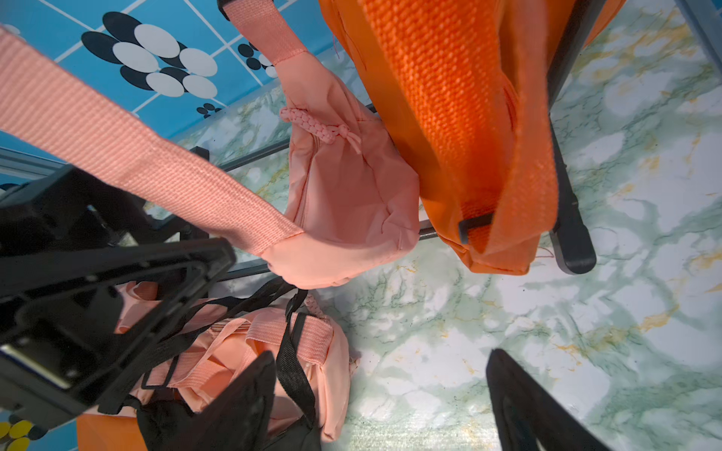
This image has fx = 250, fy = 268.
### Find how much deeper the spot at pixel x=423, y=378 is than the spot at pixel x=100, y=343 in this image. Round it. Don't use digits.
eighteen centimetres

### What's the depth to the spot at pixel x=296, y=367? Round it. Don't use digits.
twenty-seven centimetres

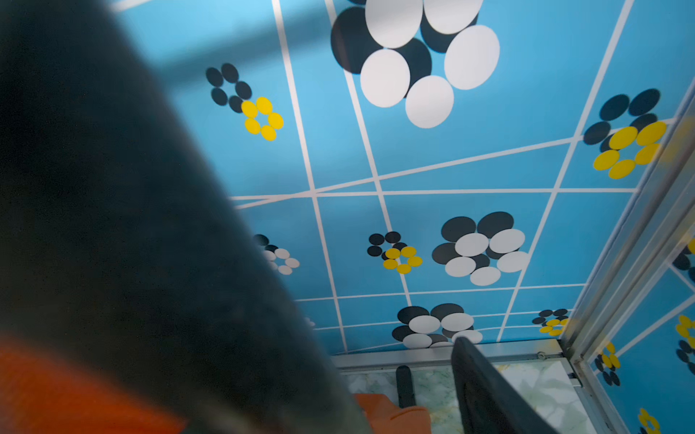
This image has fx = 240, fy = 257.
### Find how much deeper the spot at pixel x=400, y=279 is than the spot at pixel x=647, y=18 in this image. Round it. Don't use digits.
nineteen centimetres

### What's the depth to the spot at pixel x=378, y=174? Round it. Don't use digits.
twenty-six centimetres

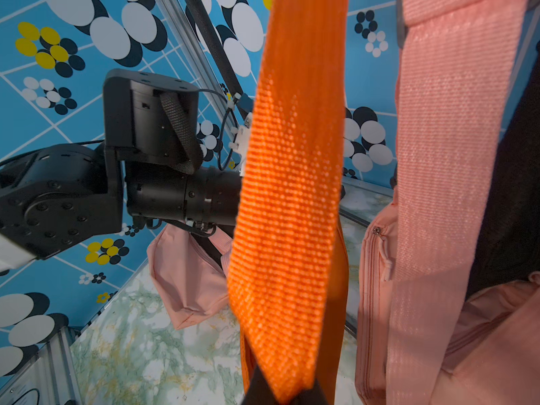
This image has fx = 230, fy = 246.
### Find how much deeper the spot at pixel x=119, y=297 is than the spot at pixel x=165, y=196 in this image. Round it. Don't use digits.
thirty-eight centimetres

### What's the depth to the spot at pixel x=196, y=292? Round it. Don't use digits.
forty-seven centimetres

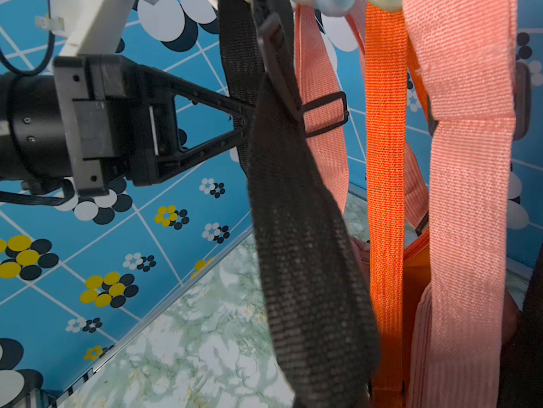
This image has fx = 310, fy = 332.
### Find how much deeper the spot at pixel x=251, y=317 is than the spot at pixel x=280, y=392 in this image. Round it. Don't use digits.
eleven centimetres

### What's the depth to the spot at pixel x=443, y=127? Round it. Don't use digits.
twelve centimetres

